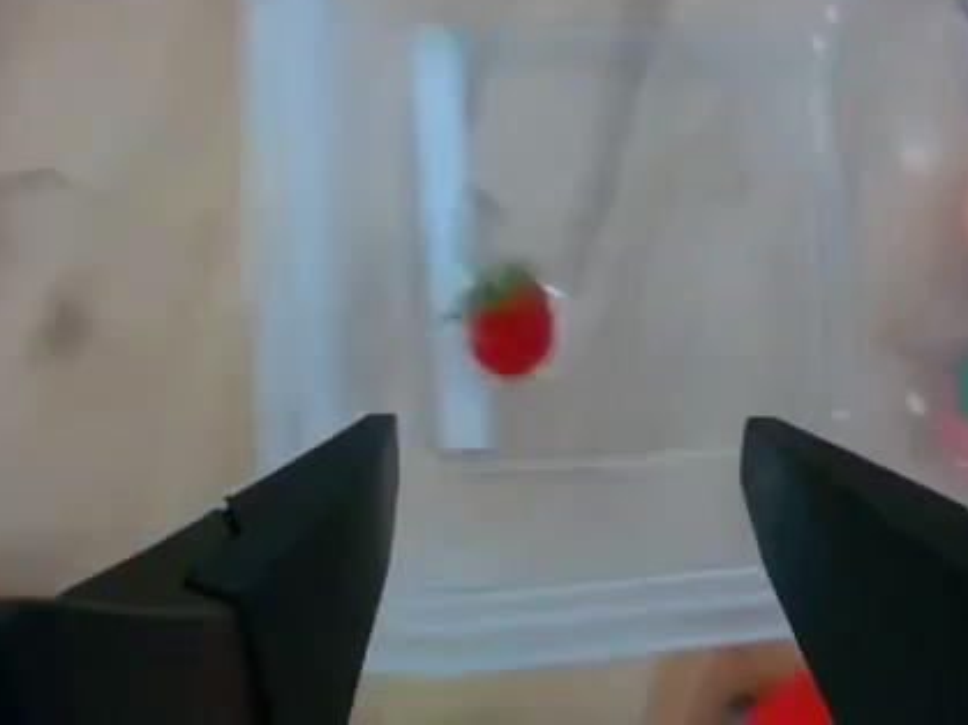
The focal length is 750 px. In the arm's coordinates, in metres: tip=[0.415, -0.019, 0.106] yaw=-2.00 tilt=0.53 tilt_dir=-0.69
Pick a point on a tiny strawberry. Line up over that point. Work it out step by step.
Tiny strawberry: at (509, 329)
Where the gripper would land: (492, 441)
Gap right in the picture ≈ 0.002 m
Gap up in the picture ≈ 0.027 m
Picture right, in the arm's axes = (cos(yaw), sin(yaw)) = (cos(-2.00), sin(-2.00)) = (-0.416, -0.909)
Picture up, in the arm's axes = (-sin(yaw), cos(yaw)) = (0.909, -0.416)
Move = gap right × picture right + gap up × picture up = 0.002 × (-0.416, -0.909) + 0.027 × (0.909, -0.416) = (0.024, -0.013) m
New position = tip + move = (0.415, -0.019) + (0.024, -0.013) = (0.439, -0.032) m
Length of the move = √(0.024² + (-0.013)²) = 0.027 m
Lined up before moving (within 0.02 m)? 0.027 ≥ 0.02, so no
